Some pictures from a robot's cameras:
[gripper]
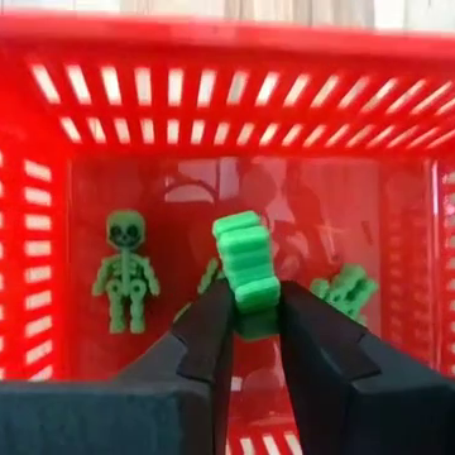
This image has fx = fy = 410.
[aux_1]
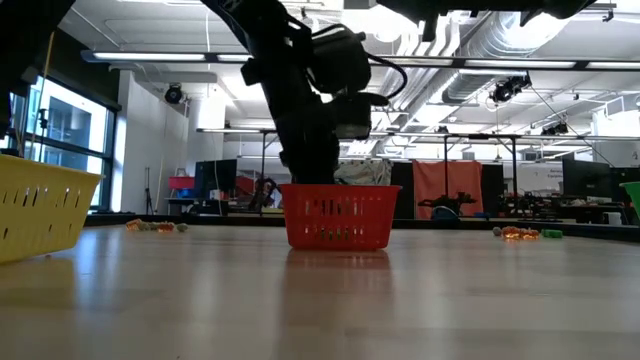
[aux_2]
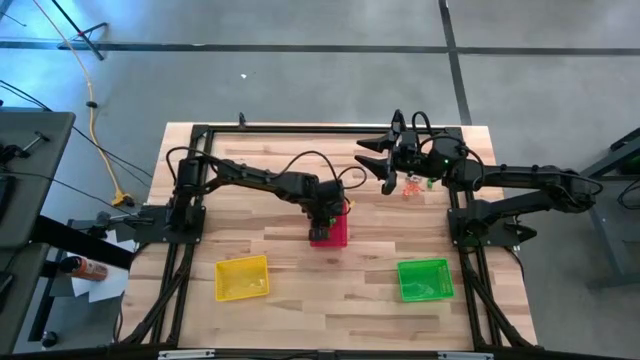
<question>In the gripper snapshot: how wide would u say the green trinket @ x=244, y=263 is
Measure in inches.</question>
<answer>0.4 inches</answer>
